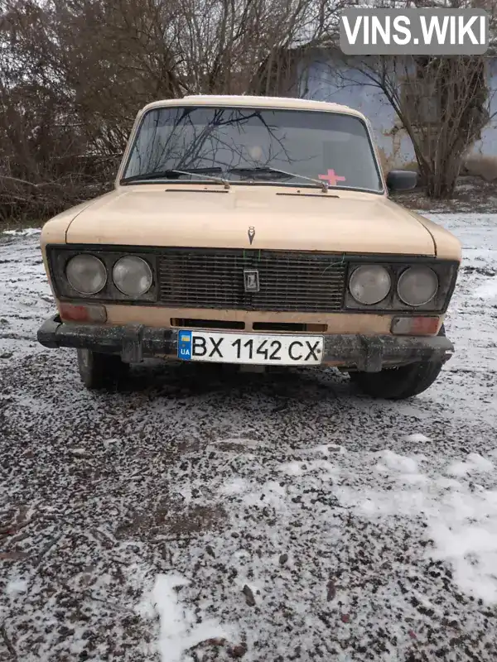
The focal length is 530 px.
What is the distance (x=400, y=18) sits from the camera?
13.0 m

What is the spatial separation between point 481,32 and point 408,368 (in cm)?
1355

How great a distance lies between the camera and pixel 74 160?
10344 millimetres

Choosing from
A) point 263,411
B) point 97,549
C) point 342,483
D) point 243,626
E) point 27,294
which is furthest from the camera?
point 27,294

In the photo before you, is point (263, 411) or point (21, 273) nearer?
point (263, 411)

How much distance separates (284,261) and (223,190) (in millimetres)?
819

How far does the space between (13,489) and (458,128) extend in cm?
1403

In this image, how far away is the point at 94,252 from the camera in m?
2.40

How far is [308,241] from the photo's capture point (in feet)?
7.64

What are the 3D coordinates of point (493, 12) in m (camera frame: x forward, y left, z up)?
(13.23, -6.07, 7.90)

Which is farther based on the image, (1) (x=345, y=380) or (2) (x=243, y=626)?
(1) (x=345, y=380)

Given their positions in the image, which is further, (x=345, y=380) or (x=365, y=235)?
(x=345, y=380)

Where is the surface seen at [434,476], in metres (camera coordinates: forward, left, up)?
(2.29, -0.80, -0.63)

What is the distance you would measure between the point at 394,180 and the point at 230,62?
9246 millimetres

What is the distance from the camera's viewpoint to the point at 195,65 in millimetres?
11297

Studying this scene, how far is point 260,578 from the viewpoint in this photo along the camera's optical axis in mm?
1704

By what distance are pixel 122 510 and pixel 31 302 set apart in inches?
133

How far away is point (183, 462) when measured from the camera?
234 centimetres

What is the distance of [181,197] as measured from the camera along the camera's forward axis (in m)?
2.80

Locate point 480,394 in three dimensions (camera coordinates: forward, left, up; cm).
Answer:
(317, -138, -38)

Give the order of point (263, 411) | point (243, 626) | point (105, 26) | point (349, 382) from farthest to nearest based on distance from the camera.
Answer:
point (105, 26), point (349, 382), point (263, 411), point (243, 626)

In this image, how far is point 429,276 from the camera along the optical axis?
2434 mm

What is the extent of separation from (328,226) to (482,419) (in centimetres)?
137
